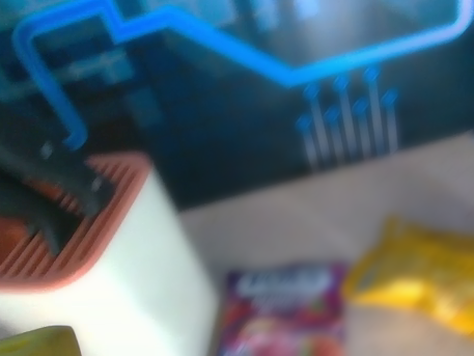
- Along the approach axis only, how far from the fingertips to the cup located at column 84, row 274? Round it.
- 13 cm
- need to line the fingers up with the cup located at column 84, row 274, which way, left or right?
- Left
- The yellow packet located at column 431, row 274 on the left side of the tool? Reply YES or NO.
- NO
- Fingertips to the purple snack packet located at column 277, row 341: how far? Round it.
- 29 cm
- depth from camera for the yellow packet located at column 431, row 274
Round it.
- 35 cm
